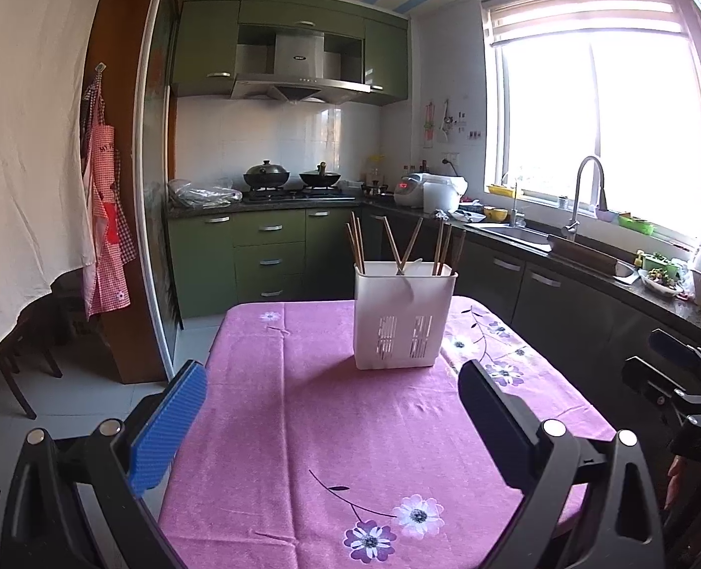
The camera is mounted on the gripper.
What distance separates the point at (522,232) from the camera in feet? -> approx. 4.6 feet
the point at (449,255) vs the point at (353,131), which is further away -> the point at (353,131)
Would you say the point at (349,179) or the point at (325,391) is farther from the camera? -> the point at (349,179)
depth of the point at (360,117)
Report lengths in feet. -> approx. 7.9 feet
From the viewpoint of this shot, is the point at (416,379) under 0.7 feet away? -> nope
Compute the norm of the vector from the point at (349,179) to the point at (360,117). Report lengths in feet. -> approx. 1.9 feet
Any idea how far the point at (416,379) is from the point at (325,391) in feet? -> approx. 0.5 feet
